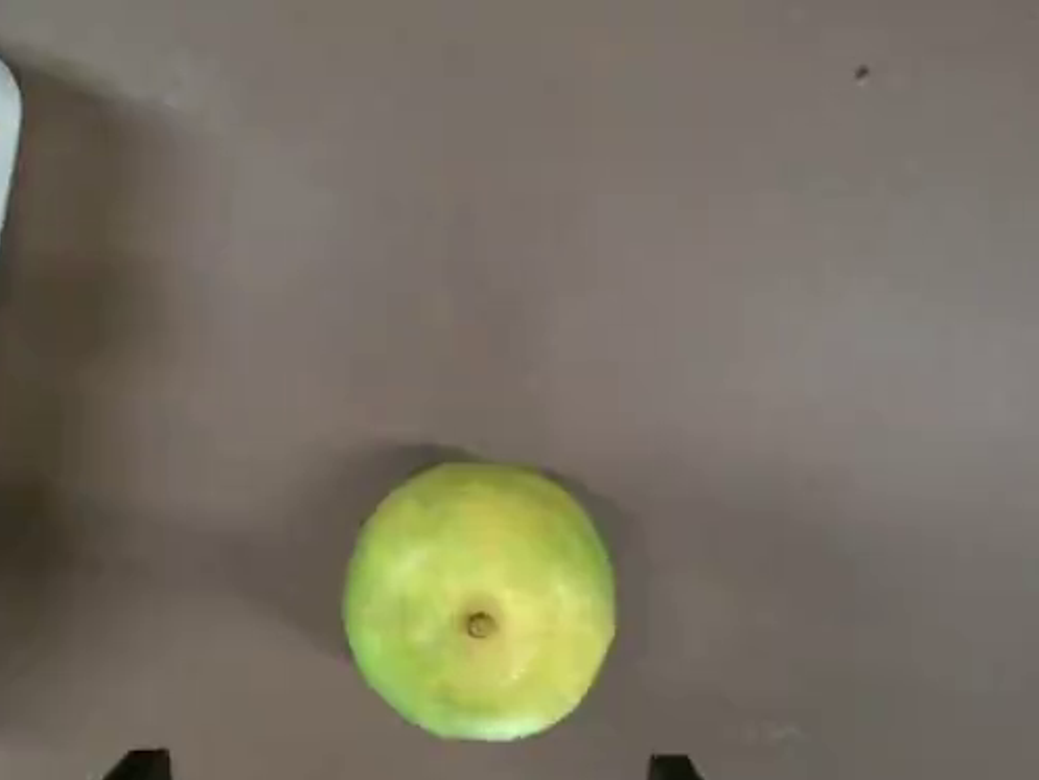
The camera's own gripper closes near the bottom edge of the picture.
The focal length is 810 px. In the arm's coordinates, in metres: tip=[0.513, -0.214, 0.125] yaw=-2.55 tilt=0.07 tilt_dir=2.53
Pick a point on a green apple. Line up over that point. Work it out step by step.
Green apple: at (479, 605)
Spot straight below the gripper: (424, 649)
Offset right in the image ~ 0.015 m
Offset up in the image ~ 0.012 m
Image right, in the arm's axes = (cos(yaw), sin(yaw)) = (cos(-2.55), sin(-2.55)) = (-0.830, -0.558)
Image up, in the arm's axes = (-sin(yaw), cos(yaw)) = (0.558, -0.830)
Move = offset right * image right + offset up * image up = 0.015 * (-0.830, -0.558) + 0.012 * (0.558, -0.830) = (-0.006, -0.018) m
New position = tip + move = (0.513, -0.214) + (-0.006, -0.018) = (0.507, -0.232) m
Distance to move = sqrt((-0.006)**2 + (-0.018)**2) = 0.019 m
Lined up to begin with (within 0.02 m)? 0.019 < 0.02, so yes
